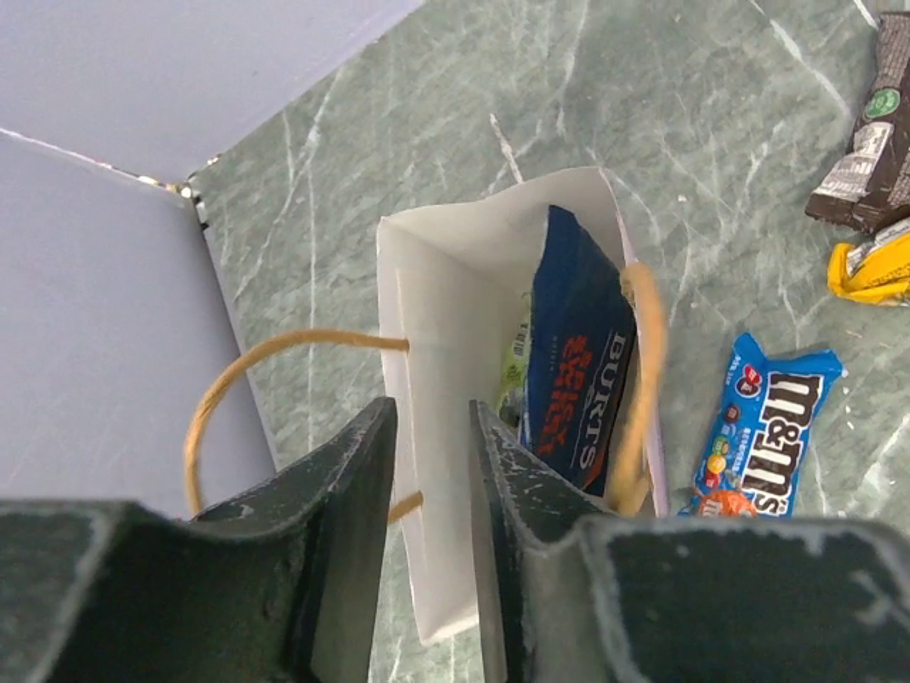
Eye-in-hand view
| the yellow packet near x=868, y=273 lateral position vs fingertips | Right by 217 millimetres |
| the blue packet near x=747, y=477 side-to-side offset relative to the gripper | Right by 162 millimetres |
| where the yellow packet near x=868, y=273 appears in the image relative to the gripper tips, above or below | Above |
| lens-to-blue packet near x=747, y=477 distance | 310 millimetres |
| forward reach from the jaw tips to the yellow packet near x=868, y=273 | 139 millimetres |
